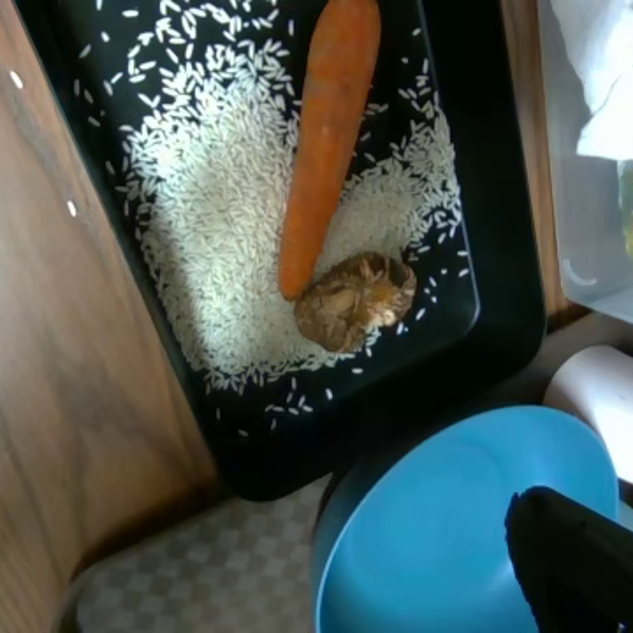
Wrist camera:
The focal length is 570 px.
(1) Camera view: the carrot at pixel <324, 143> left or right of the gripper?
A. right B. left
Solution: A
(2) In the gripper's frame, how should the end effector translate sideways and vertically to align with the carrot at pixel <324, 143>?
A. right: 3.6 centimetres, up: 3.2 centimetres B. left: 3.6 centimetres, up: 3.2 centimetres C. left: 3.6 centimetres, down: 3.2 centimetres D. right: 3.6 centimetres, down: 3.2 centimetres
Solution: A
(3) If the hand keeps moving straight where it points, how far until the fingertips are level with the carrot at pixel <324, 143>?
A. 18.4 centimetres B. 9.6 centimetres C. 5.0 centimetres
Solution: A
